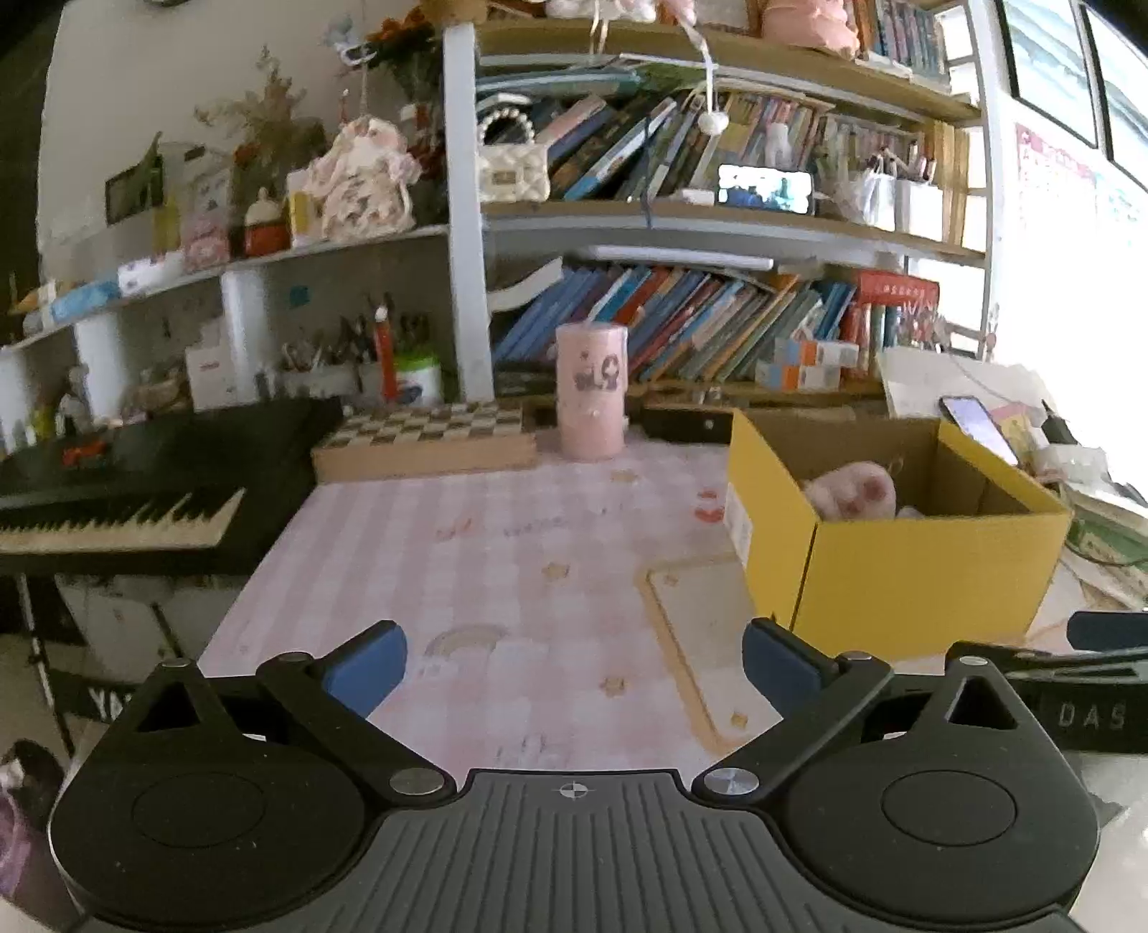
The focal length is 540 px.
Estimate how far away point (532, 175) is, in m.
0.642
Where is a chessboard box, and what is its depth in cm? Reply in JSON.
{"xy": [424, 438], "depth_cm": 63.1}
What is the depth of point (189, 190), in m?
0.751
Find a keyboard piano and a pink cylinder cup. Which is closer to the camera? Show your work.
Keyboard piano: pixel (123, 496), depth ~ 56.6 cm
Pink cylinder cup: pixel (593, 388), depth ~ 62.9 cm
Depths: 56.6 < 62.9
Closer to the camera: keyboard piano
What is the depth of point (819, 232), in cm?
70.6
